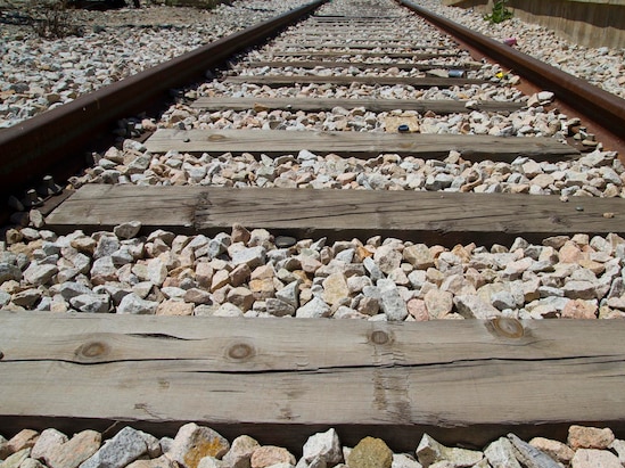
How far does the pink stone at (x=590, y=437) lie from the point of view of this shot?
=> 883 mm
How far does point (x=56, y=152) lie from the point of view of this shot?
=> 1517 mm
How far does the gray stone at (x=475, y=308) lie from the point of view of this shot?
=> 1104 mm
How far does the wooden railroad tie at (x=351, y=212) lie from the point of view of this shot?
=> 1358 mm
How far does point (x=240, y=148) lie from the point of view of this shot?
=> 1718 mm
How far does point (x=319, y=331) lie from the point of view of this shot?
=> 996 mm
